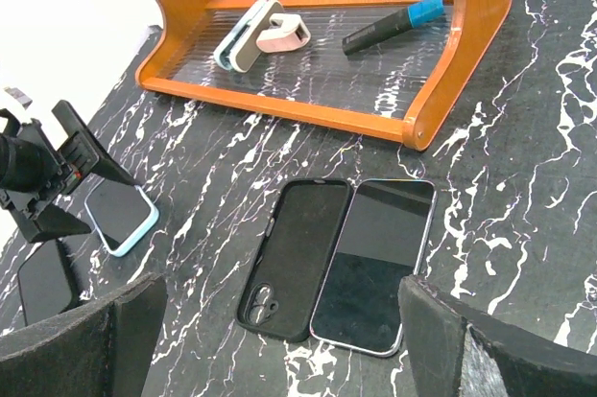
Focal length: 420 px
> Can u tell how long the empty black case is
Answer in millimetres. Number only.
155
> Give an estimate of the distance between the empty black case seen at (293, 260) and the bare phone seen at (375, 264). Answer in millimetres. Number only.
78
